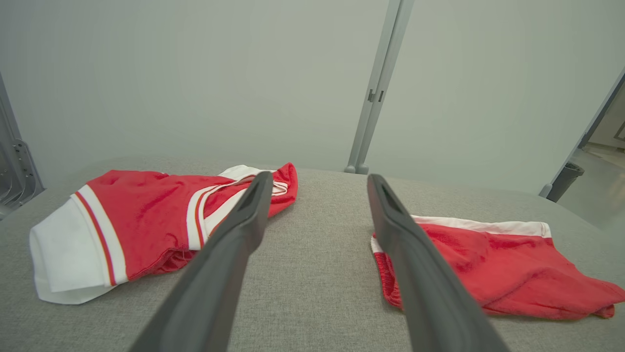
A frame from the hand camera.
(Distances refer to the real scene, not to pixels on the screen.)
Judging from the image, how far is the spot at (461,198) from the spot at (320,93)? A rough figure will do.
Roughly 44cm in a straight line.
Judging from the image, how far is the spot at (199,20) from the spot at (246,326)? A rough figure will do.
Roughly 64cm in a straight line.
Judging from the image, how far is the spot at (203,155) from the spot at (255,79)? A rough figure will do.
Roughly 27cm in a straight line.
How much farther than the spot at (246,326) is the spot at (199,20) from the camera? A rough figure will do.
36cm farther.
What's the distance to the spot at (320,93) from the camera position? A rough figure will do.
The camera is 68cm from the spot at (320,93).
